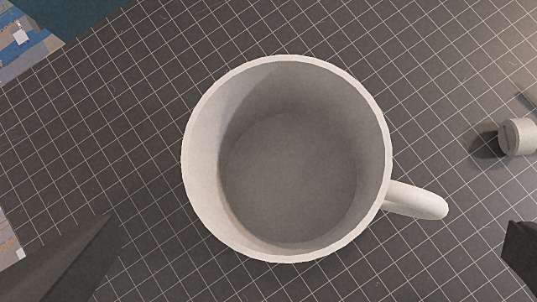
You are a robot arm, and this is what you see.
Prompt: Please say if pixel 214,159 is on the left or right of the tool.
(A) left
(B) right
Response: (A) left

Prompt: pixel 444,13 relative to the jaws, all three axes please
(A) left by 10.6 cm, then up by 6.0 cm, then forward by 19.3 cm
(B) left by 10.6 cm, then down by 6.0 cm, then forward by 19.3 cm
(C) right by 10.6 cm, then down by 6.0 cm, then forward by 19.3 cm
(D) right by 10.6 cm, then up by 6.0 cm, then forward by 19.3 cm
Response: (D) right by 10.6 cm, then up by 6.0 cm, then forward by 19.3 cm

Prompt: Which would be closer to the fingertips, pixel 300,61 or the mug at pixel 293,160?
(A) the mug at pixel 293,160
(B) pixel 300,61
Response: (B) pixel 300,61

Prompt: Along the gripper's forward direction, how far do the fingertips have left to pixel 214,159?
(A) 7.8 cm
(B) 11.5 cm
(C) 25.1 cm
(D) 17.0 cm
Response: (B) 11.5 cm

